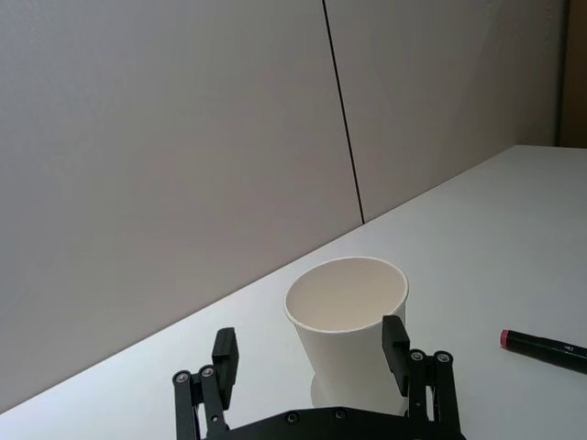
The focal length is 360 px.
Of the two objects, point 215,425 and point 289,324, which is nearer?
point 215,425

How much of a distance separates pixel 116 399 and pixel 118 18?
38.5 cm

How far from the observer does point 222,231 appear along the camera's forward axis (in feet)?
1.546

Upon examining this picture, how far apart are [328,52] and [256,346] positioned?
385 mm

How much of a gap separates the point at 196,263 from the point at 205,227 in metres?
0.048

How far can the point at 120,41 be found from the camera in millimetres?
367

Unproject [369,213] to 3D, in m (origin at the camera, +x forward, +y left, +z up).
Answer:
(0.591, -0.121, 0.003)

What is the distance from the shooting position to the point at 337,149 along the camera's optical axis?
0.532 m

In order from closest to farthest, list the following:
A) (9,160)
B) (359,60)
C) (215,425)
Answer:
(215,425) < (9,160) < (359,60)

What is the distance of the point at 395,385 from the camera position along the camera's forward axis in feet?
0.827

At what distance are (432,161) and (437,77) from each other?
14.1 centimetres

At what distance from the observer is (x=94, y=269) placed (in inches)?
15.91

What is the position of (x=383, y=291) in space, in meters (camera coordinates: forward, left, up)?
(0.279, -0.069, -0.060)

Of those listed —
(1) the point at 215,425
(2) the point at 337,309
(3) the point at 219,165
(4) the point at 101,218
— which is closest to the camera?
(1) the point at 215,425

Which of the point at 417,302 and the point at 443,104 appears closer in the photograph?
the point at 417,302

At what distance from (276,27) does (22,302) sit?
1.389 ft

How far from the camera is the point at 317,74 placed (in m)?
0.487

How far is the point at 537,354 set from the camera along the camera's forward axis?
0.289 m

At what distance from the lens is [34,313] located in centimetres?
38.4

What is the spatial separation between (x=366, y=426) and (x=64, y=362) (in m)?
0.411

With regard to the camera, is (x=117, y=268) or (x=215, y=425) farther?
(x=117, y=268)

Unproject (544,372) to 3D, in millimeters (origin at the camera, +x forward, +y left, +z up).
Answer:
(285, -199, -126)

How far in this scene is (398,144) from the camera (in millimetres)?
589
